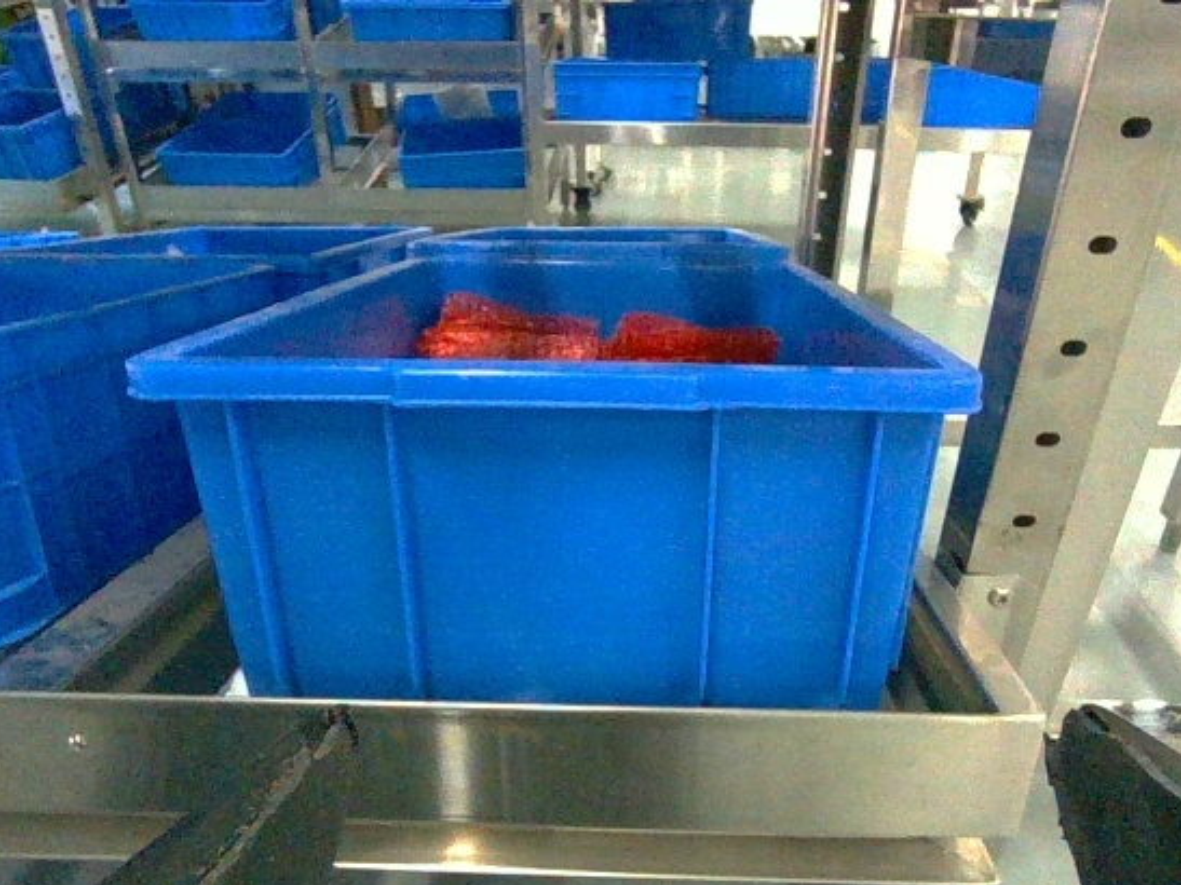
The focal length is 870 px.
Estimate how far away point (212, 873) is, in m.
0.072
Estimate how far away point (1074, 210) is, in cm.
39.6
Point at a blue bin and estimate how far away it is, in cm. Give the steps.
Pixel: (601, 534)
Edges: (198, 474), (929, 485)
Size in pixels = sqrt((929 - 198)^2 + (485 - 474)^2) = 731 px
Real size ≈ 31.5 cm
Distance from the camera = focal length * real size / size in pixels = 870 * 31.5 / 731 = 37.5 cm
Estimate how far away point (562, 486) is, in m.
0.367
